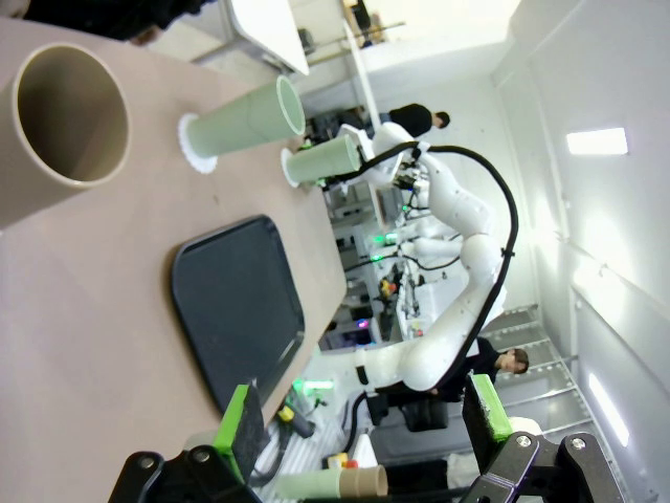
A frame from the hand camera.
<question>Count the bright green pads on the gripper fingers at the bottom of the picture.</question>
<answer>Two green pads.</answer>
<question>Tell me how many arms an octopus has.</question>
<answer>An octopus has eight arms.</answer>
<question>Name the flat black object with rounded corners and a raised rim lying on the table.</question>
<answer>It is a black tray.</answer>
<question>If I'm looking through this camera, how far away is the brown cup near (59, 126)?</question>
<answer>7.9 in.</answer>
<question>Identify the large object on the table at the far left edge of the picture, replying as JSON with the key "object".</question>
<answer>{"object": "tan cup"}</answer>
